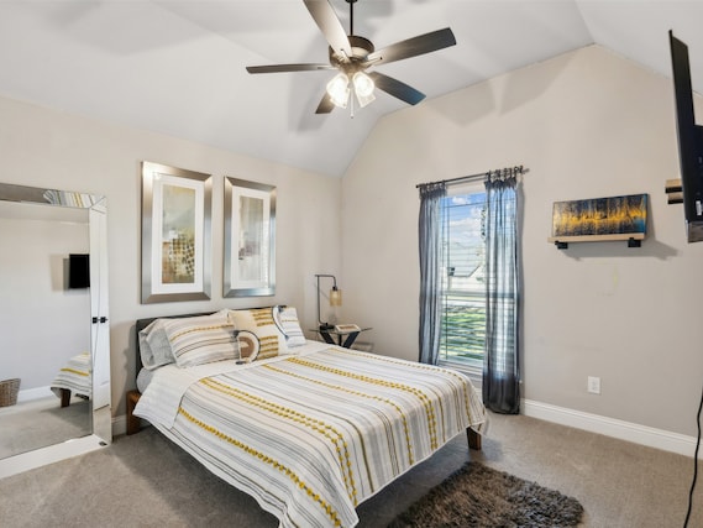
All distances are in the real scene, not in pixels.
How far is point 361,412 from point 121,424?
223 centimetres

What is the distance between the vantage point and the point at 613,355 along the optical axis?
292cm

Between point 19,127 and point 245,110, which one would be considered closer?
point 19,127

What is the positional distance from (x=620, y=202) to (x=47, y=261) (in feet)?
13.6

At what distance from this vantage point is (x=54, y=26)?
233 cm

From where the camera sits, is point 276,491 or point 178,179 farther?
point 178,179

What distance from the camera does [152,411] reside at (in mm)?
2588

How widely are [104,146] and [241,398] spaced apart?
2.27 metres

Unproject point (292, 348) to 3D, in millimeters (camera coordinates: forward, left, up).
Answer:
(3426, 536, -758)

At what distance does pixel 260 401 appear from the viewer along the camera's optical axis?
2.13 m

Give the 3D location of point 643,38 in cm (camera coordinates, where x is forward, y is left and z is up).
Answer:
(235, -178, 137)

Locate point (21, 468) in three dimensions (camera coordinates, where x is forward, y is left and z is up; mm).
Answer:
(2428, 2129, -1315)

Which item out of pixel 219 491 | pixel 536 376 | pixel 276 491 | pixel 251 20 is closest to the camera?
pixel 276 491

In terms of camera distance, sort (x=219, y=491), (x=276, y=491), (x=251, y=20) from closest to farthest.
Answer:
(x=276, y=491) < (x=219, y=491) < (x=251, y=20)

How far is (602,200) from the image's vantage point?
9.53 feet

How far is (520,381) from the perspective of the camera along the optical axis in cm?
333

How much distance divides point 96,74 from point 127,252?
1311mm

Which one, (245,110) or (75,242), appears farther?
(245,110)

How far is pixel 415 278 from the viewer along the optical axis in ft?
13.4

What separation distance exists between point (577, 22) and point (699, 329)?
2307 mm

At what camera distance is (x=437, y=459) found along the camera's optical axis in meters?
2.57

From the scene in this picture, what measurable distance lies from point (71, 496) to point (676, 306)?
404cm

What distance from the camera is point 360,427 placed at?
184 centimetres
